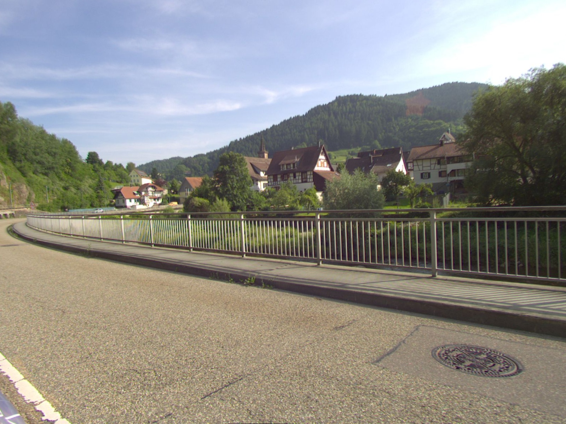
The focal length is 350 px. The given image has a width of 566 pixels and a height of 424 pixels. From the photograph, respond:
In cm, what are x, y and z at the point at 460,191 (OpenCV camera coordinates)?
(2974, -333, 6119)

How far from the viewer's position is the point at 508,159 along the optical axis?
130ft

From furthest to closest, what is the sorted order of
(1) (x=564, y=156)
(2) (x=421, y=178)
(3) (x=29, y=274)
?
(2) (x=421, y=178) → (1) (x=564, y=156) → (3) (x=29, y=274)

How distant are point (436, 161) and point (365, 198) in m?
43.6

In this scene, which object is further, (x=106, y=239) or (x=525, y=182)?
(x=525, y=182)

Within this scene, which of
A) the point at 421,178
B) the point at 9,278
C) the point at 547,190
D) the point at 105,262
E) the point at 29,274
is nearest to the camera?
the point at 9,278

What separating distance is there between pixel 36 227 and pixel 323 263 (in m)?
29.9

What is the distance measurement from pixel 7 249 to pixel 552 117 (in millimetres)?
40397

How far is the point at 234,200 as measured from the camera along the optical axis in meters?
65.6

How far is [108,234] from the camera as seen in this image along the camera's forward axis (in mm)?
14974

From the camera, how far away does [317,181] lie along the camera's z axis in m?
79.1

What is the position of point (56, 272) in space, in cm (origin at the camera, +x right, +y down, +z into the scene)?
(-583, 152, 876)

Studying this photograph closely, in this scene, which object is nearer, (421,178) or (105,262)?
(105,262)

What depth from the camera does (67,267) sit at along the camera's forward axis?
9836 mm

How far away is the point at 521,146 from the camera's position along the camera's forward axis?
127ft

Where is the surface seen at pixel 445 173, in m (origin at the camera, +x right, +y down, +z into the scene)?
(32.34, -7.44, 72.49)

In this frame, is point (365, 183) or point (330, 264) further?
point (365, 183)

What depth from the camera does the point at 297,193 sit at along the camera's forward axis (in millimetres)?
73011

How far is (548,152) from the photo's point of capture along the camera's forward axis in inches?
1229

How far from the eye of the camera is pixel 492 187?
128 ft

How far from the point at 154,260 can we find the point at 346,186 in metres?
29.8

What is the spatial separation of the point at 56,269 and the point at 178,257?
3.29 meters

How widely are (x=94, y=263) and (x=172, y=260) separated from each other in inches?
124
